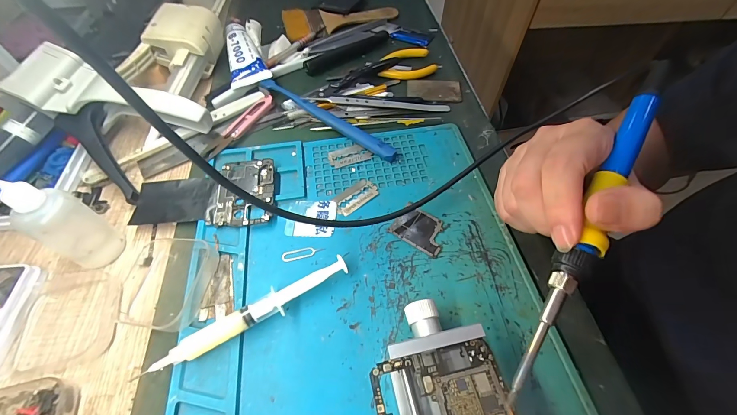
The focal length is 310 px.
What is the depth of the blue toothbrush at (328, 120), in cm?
32.1
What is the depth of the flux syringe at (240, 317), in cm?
20.9
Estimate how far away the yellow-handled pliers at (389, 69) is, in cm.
37.4
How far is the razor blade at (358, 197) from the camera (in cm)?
27.2
